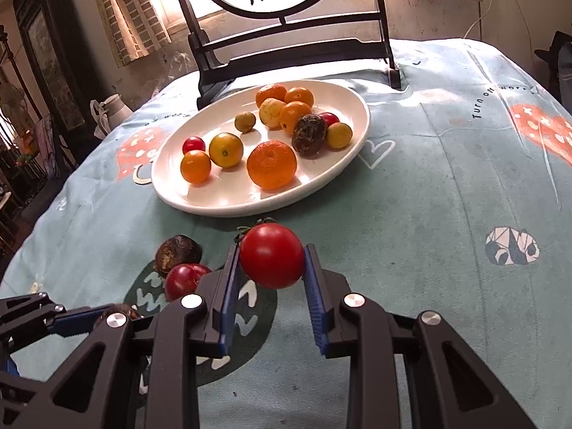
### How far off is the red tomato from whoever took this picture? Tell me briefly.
Roughly 0.104 m from the viewpoint.

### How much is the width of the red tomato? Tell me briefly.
0.028 m wide.

